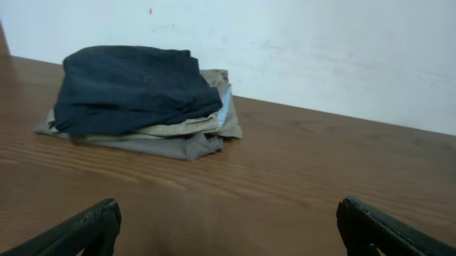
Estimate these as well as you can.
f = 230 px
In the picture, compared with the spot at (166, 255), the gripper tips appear higher.
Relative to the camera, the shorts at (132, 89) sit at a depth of 0.362 m.
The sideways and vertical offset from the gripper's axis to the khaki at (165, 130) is 0.100 m left and 0.089 m down.
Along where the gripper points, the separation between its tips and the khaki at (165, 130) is 0.251 m.
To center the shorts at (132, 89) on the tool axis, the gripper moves 0.153 m left and 0.033 m down.
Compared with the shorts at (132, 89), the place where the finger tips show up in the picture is lower.
